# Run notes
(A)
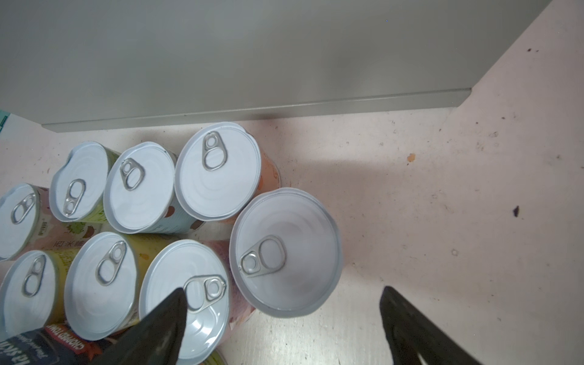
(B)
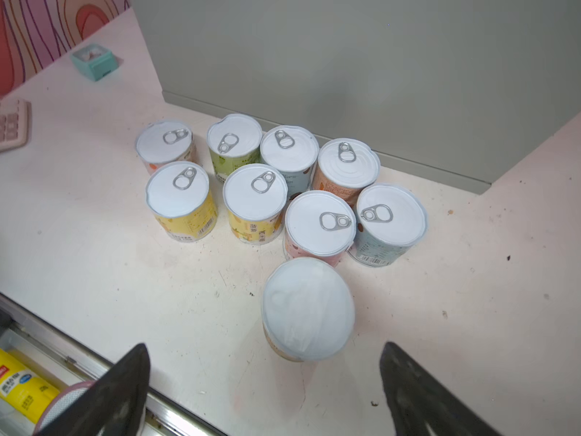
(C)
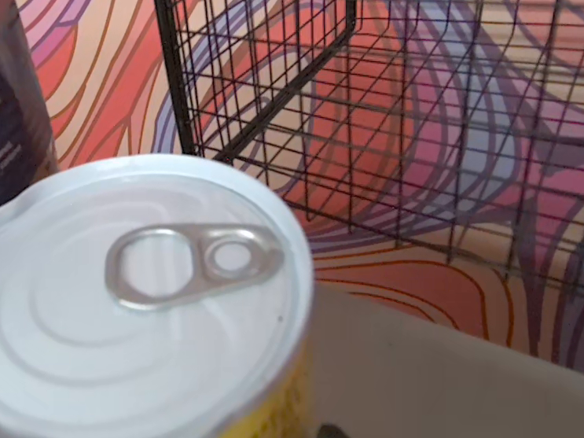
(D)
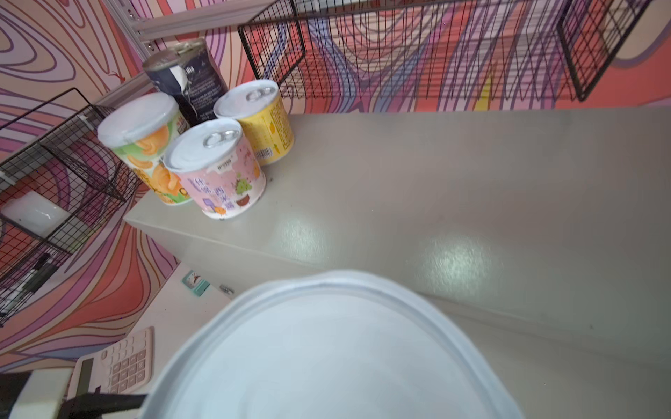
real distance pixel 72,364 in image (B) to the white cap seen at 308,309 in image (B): 25 cm
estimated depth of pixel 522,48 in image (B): 25 cm
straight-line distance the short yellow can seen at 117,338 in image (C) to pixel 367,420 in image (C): 8 cm
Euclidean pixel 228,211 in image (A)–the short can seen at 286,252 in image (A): 5 cm
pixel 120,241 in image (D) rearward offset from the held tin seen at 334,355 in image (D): 53 cm
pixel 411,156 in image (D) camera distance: 24 cm
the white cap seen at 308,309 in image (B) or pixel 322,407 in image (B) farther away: Pixel 322,407 in image (B)
